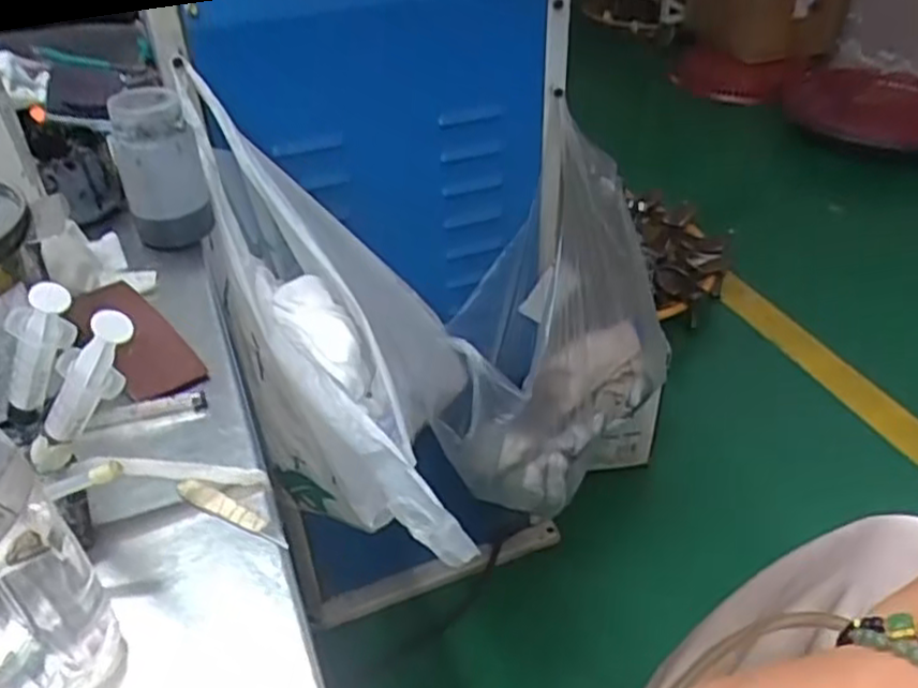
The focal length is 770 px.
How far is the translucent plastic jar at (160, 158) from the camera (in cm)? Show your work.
Edge pixels: (136, 87), (182, 248)
Actual size ≈ 13.8 cm
Size in pixels = √((182 - 136)² + (248 - 87)²) = 167 px
Depth = focal length · actual size / size in pixels = 770 · 13.8 / 167 = 63.6 cm
